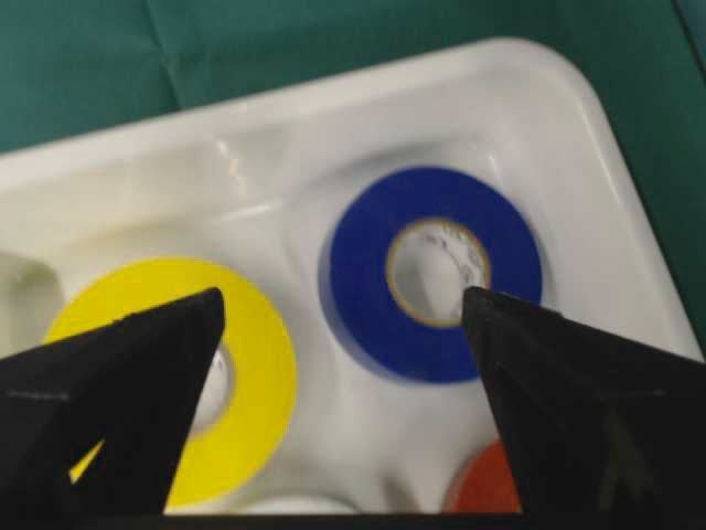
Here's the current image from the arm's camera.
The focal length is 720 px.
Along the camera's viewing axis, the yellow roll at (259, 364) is 215 mm out.
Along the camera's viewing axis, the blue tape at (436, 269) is 255 mm out.
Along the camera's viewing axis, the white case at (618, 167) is 239 mm out.
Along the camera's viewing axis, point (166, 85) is 243 mm out.
